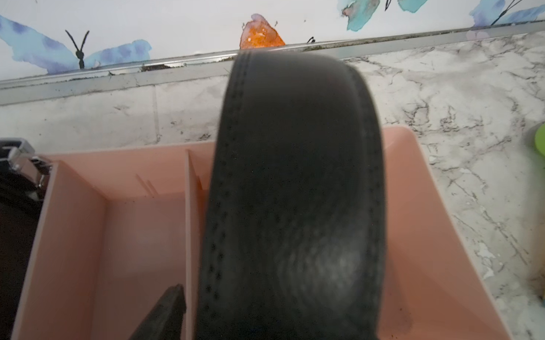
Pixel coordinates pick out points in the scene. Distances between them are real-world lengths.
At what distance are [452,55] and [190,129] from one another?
334mm

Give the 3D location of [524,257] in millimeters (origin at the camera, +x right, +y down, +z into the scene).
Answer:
(202, 65, 226)

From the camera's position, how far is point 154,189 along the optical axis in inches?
7.28

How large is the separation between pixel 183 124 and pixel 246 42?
0.132 m

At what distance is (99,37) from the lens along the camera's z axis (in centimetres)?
23.5

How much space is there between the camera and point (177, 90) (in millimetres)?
250

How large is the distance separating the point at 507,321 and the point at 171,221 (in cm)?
25.5

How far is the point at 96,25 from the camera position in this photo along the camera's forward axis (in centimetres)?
22.5

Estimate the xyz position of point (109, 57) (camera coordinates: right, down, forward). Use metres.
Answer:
(-0.182, -0.118, 0.254)

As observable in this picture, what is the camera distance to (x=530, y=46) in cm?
35.7

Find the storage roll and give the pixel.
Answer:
(296,218)

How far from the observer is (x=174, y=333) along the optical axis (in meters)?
0.084

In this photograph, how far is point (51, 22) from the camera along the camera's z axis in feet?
0.690

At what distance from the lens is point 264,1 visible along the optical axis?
0.853 feet

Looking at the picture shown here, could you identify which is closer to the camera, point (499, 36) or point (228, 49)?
point (228, 49)

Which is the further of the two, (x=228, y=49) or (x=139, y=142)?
(x=228, y=49)

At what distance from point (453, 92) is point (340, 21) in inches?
5.89

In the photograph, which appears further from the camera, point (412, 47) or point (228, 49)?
point (412, 47)
